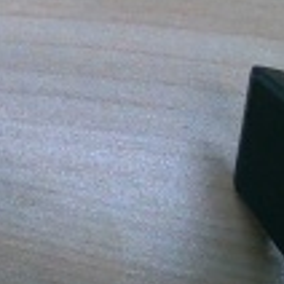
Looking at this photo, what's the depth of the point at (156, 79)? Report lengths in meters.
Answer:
0.121 meters.
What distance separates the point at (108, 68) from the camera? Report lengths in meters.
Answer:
0.120 meters.
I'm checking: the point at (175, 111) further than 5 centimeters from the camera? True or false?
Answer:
True.
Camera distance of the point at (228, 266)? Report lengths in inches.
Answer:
4.3 inches.
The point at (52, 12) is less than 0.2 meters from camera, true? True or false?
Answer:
True.
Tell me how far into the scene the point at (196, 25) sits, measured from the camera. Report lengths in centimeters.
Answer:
12.8 centimeters.
